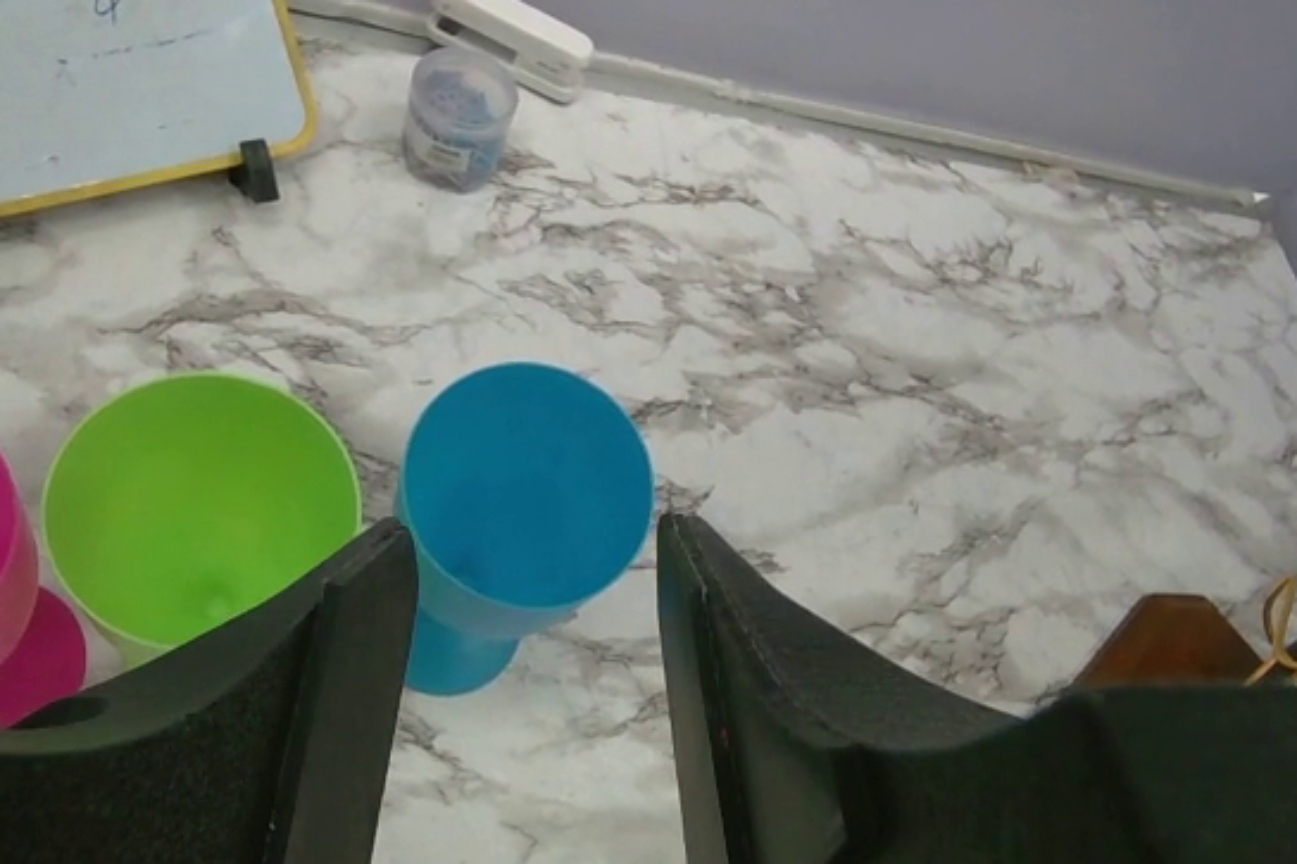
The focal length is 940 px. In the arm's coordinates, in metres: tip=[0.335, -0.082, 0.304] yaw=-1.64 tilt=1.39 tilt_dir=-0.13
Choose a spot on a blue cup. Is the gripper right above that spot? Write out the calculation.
Blue cup: pixel (527, 496)
Going straight down, the gripper lands at: (342, 780)
Offset right in the picture ≈ 0.042 m
Offset up in the picture ≈ 0.081 m
Picture right, in the arm's axes = (cos(yaw), sin(yaw)) = (cos(-1.64), sin(-1.64)) = (-0.069, -0.998)
Picture up, in the arm's axes = (-sin(yaw), cos(yaw)) = (0.998, -0.069)
Move = offset right · picture right + offset up · picture up = 0.042 · (-0.069, -0.998) + 0.081 · (0.998, -0.069) = (0.078, -0.048) m
Target = tip + move = (0.335, -0.082) + (0.078, -0.048) = (0.413, -0.130) m
Distance to move = √(0.078² + (-0.048)²) = 0.092 m
Lined up (within 0.02 m)? 0.092 ≥ 0.02, so no
